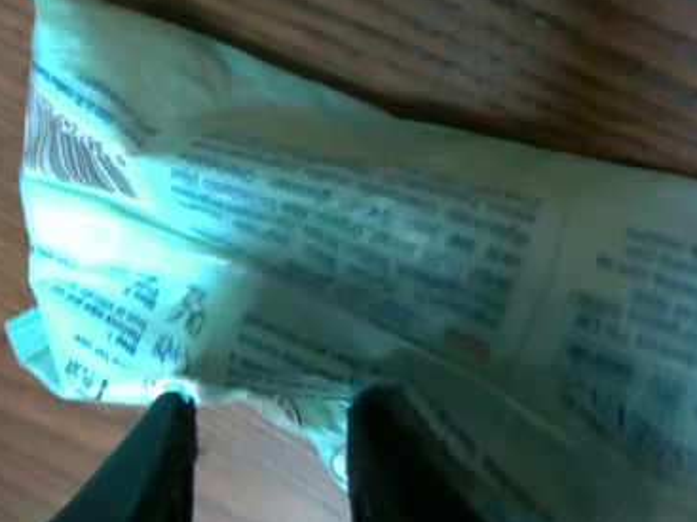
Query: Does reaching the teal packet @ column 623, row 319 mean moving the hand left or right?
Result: right
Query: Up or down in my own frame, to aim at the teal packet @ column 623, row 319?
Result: up
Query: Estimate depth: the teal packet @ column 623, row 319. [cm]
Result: 7.7cm
